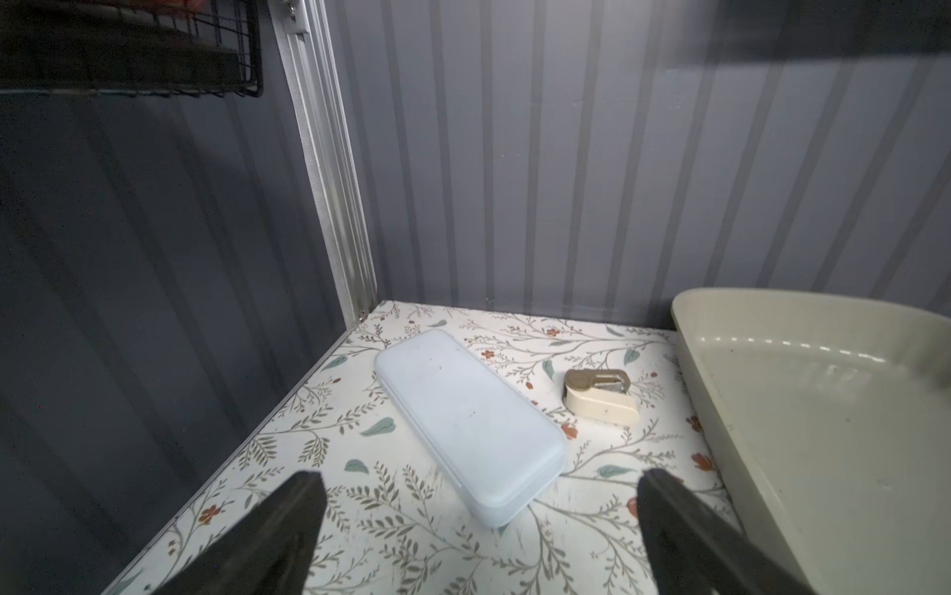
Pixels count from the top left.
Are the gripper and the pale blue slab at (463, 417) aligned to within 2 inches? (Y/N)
N.
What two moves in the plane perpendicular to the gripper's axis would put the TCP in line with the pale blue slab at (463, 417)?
9 millimeters to the left, 124 millimeters down.
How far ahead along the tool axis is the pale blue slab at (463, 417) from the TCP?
Approximately 147 millimeters.
